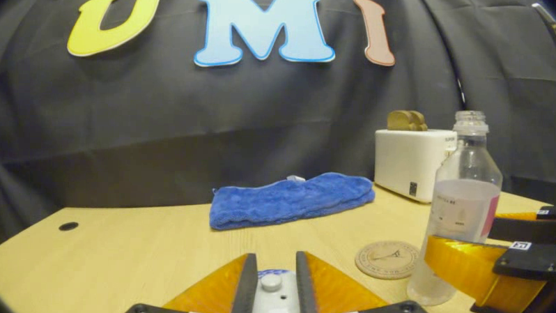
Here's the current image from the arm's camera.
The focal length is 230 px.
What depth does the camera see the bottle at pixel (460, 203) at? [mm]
117 millimeters
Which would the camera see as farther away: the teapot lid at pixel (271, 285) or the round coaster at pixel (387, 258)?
the round coaster
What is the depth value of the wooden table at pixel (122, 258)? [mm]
262 millimeters
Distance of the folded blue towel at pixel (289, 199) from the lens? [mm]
501 millimeters
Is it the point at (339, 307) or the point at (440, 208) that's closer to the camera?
the point at (339, 307)
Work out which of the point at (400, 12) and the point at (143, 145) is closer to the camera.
the point at (143, 145)
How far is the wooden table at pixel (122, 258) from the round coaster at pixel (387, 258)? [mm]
405 millimeters
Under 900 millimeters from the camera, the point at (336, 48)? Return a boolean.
true
